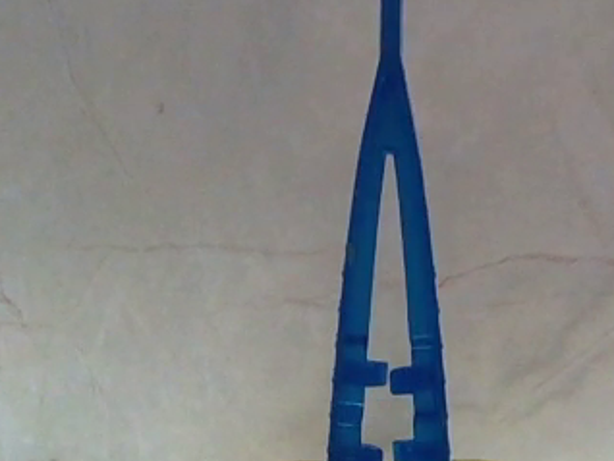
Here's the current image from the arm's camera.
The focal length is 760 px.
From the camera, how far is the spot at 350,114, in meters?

It's about 0.111 meters away.

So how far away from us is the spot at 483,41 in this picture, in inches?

It's 4.3 inches away.

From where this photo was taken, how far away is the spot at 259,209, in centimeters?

About 11.3 centimeters.

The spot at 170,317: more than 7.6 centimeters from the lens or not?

yes

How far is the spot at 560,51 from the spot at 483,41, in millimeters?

12 millimeters

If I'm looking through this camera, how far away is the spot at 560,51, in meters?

Estimated at 0.108 meters.

